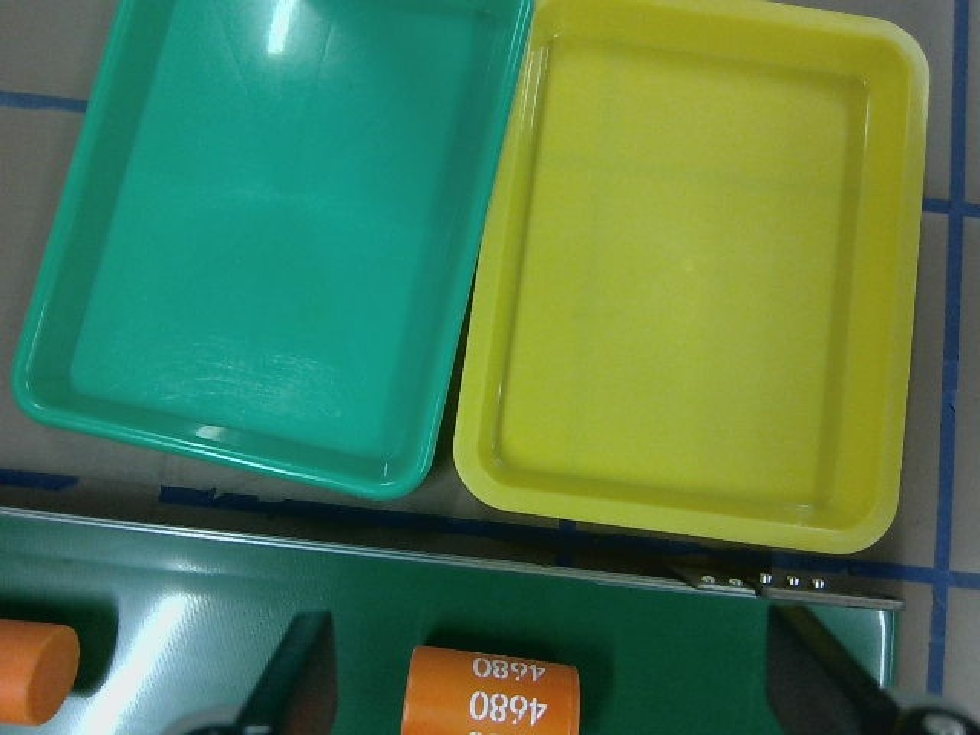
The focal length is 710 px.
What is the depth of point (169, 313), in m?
0.438
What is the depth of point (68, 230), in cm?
42.1
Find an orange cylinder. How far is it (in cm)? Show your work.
Pixel: (461, 692)
Edge pixels: (408, 690), (579, 690)
Size in pixels = 579 - 408 = 171 px
True size ≈ 8.2 cm
Distance = focal length · true size / size in pixels = 710 · 8.2 / 171 = 34.0 cm
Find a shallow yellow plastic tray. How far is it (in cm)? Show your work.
Pixel: (689, 348)
Edge pixels: (485, 239), (913, 291)
Size in pixels = √((913 - 485)² + (291 - 239)²) = 431 px
True size ≈ 25.7 cm
Distance = focal length · true size / size in pixels = 710 · 25.7 / 431 = 42.3 cm
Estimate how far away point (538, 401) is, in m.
0.439
